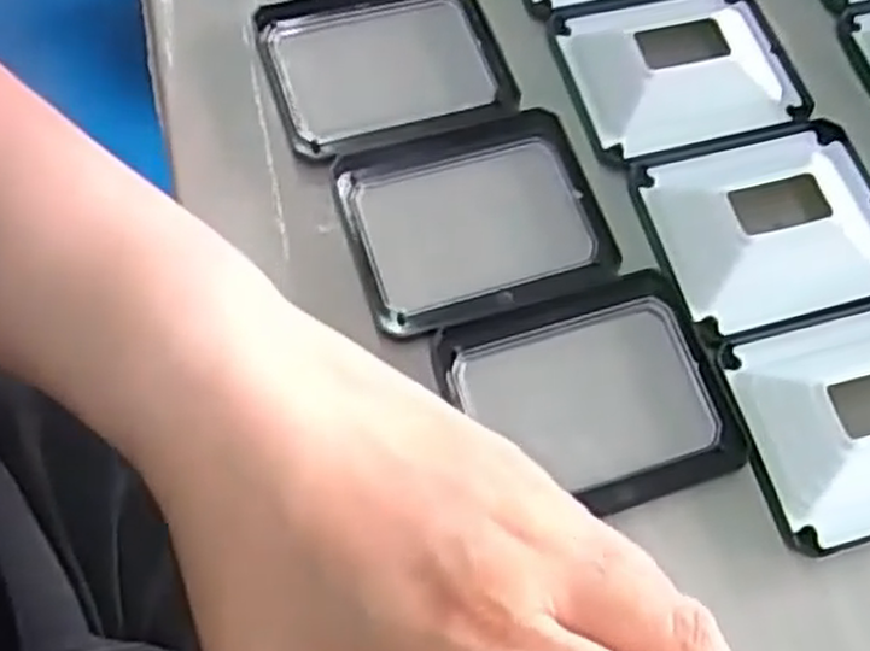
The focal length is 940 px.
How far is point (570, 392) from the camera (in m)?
0.278
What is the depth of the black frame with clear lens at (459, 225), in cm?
30.8
